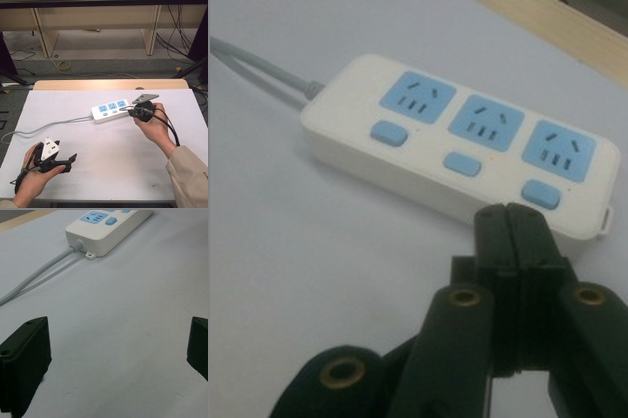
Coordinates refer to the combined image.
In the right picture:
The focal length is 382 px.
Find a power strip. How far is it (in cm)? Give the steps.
Location: (460, 146)
Edges: (314, 99), (611, 207)
Apparent size = sqrt((611 - 314)^2 + (207 - 99)^2) = 316 px
Actual size: about 16.8 cm
Depth = focal length * actual size / apparent size = 382 * 16.8 / 316 = 20.3 cm
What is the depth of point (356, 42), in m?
0.28
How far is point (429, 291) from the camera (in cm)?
18.6
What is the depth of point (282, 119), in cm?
23.5
